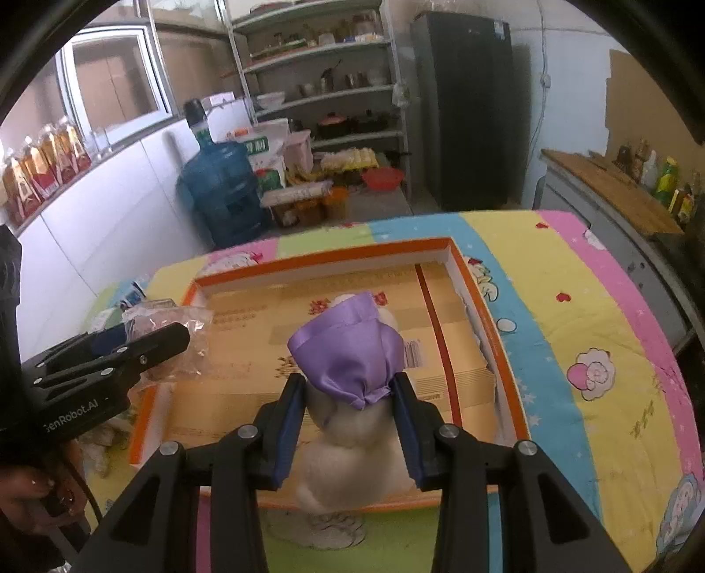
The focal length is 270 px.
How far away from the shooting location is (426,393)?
0.180m

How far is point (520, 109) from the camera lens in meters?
1.187

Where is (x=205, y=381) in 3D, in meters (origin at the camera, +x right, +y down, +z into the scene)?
(-0.135, 0.069, 0.222)

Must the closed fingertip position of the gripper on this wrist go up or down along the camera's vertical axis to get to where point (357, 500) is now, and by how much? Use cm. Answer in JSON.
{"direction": "down", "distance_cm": 4.6}

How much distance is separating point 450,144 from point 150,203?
5.481 ft

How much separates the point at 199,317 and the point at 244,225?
896mm

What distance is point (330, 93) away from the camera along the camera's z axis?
1.359 meters

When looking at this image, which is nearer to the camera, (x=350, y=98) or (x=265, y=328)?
(x=265, y=328)

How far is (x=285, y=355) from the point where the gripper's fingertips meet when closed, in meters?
0.113

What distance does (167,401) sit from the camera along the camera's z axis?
20.9cm

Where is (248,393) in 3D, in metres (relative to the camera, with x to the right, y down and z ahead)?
(-0.084, 0.071, 0.207)

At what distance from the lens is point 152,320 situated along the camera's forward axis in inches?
5.94

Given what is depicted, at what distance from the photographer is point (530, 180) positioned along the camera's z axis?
1523 mm

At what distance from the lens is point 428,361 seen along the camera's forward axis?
196 mm

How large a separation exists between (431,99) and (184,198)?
1.561 m

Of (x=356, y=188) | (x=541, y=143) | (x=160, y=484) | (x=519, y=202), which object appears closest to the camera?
(x=160, y=484)

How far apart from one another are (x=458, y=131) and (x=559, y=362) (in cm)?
174.9

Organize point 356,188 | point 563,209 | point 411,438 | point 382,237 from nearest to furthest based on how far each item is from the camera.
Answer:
point 411,438, point 382,237, point 563,209, point 356,188

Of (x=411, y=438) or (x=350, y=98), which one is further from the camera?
(x=350, y=98)

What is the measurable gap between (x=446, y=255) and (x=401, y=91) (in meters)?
1.669

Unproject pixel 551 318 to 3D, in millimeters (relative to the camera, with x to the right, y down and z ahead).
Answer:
(192, 10, 205)

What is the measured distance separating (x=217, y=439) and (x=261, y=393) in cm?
5.6

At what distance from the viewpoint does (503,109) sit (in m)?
1.206

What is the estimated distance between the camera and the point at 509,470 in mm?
60

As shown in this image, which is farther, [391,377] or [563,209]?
[563,209]

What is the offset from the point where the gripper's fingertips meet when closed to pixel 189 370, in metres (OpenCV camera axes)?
(-0.107, 0.005, 0.024)

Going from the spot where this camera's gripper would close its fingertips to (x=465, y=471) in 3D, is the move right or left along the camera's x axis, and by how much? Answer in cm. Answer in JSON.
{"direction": "right", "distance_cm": 3.0}
